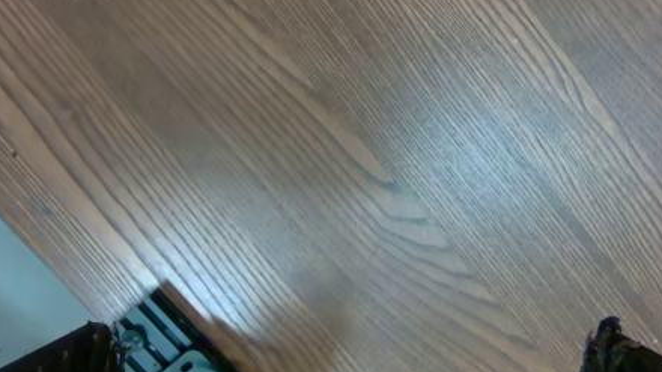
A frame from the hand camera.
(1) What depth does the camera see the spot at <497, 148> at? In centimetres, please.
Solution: roughly 37 centimetres
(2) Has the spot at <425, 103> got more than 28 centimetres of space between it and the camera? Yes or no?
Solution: yes
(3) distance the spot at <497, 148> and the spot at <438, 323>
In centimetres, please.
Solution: roughly 15 centimetres
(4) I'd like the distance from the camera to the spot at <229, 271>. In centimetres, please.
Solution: roughly 41 centimetres
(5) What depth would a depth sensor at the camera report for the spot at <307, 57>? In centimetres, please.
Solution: roughly 37 centimetres
